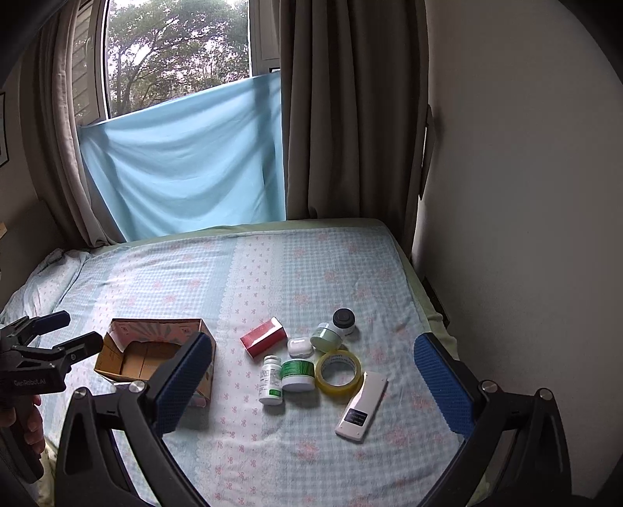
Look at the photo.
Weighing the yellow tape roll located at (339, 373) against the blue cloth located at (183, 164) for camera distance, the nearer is the yellow tape roll.
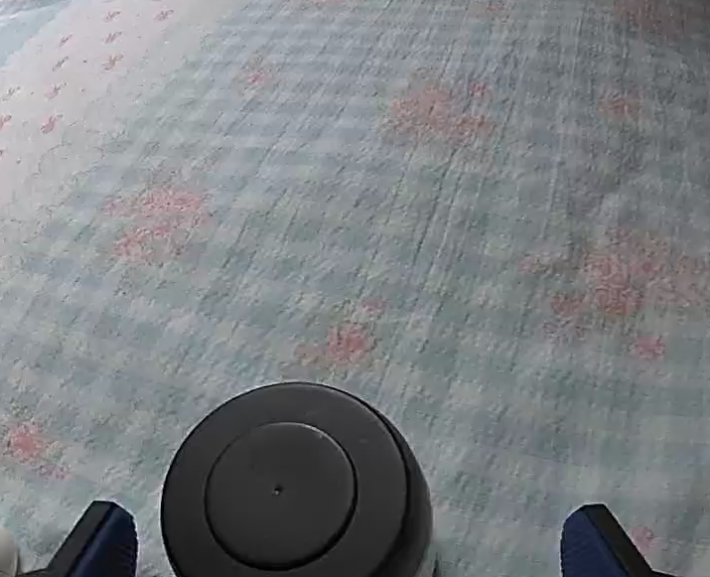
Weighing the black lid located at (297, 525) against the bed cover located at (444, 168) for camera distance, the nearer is the black lid.
